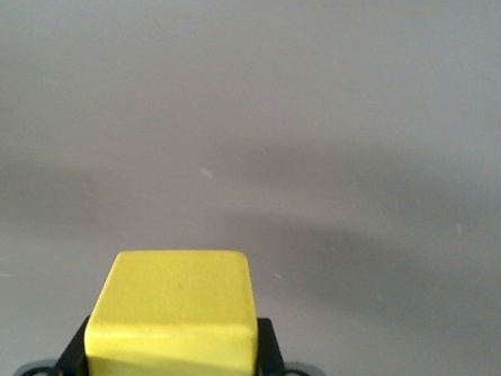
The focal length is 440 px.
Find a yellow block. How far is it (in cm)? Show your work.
Pixel: (170, 333)
Opposite edges: (86, 351), (256, 351)
Span in pixels = 256 - 86 = 170 px
Actual span ≈ 4.9 cm
Distance = focal length * actual span / span in pixels = 440 * 4.9 / 170 = 12.7 cm
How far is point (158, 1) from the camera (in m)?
0.291
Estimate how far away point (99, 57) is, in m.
0.305
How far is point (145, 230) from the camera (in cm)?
34.2
